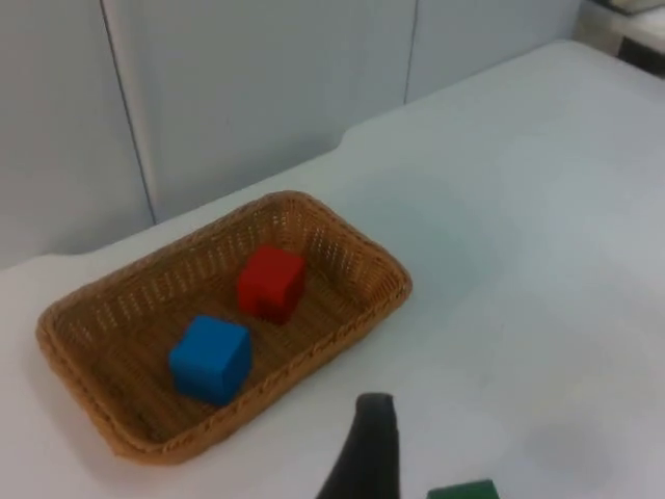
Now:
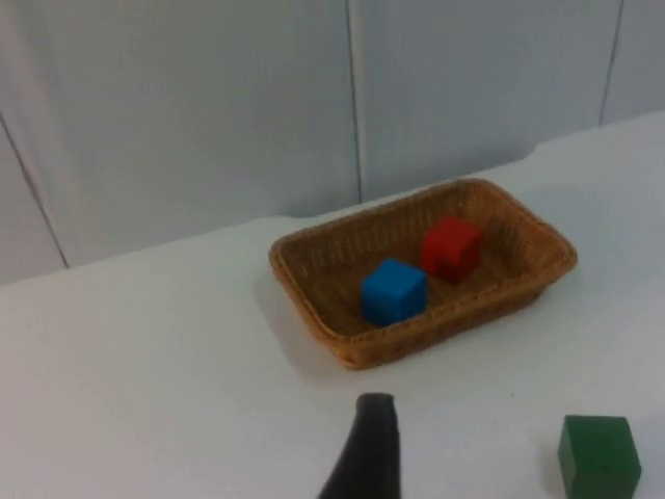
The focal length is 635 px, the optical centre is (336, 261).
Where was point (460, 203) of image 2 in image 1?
[275, 220]
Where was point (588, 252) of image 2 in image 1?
[415, 258]
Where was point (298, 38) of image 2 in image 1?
[35, 35]
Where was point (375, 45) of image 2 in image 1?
[143, 35]
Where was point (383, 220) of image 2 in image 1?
[186, 257]
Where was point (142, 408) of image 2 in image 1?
out of view
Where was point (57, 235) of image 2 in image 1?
out of view
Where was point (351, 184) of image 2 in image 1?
[139, 202]
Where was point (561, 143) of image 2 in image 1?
[369, 127]
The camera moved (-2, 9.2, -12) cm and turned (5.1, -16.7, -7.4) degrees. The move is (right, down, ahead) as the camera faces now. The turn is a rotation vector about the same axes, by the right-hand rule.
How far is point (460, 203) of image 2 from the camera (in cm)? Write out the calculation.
Match in image 1: (275, 220)
Lens distortion: small
Corrected for the turn = (275, 220) rotated by (-5.1, 16.7, 7.4) degrees = (464, 281)
Shift in y = 281 − 203 = 78 px
Pixels from centre = 281 − 261 = 20 px
Depth = (focal length × move down − pixels from centre × move ahead) ÷ shift = (635 × 9.2 − 20 × (-12)) ÷ 78 = (5842 − (-240)) ÷ 78 = 6082 ÷ 78 = 78.0 cm
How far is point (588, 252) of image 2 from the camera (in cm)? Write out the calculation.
Match in image 1: (415, 258)
Lens distortion: small
Corrected for the turn = (415, 258) rotated by (-5.1, 16.7, 7.4) degrees = (612, 341)
Shift in y = 341 − 252 = 89 px
Pixels from centre = 341 − 261 = 80 px
Depth = (focal length × move down − pixels from centre × move ahead) ÷ shift = (635 × 9.2 − 80 × (-12)) ÷ 89 = (5842 − (-960)) ÷ 89 = 6802 ÷ 89 = 76.4 cm
